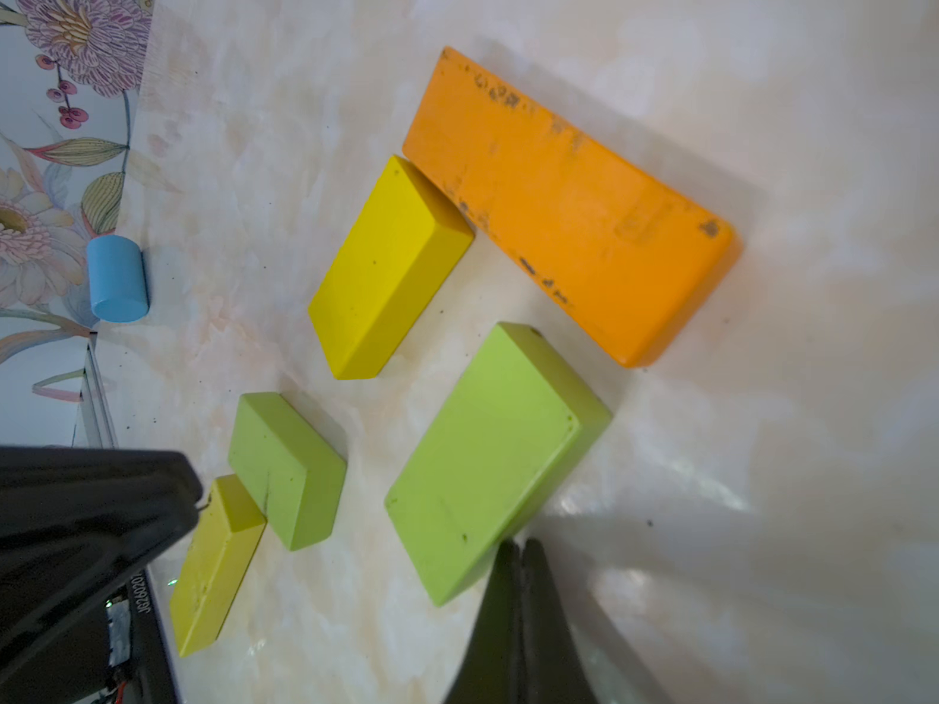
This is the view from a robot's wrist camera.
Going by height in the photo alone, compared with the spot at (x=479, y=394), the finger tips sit lower.
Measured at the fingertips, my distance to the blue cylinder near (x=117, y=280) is 0.37 m.
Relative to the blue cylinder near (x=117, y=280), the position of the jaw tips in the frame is lower.
